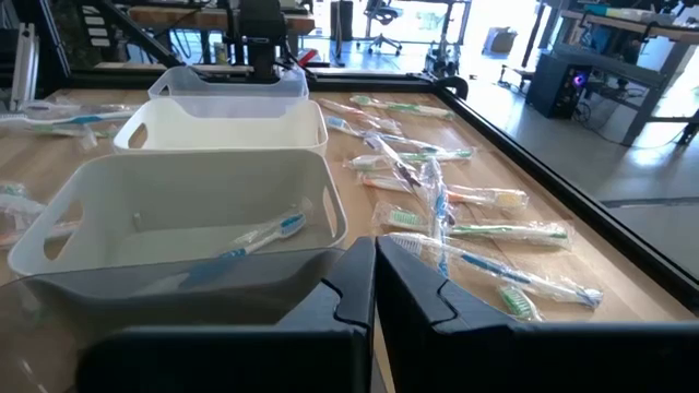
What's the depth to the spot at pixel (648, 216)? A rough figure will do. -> 202cm.
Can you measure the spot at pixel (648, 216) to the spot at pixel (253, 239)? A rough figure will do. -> 248cm.
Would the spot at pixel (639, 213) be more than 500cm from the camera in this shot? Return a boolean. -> False
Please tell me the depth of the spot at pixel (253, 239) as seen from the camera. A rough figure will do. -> 33cm.
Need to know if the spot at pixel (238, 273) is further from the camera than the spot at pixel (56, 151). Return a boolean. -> False
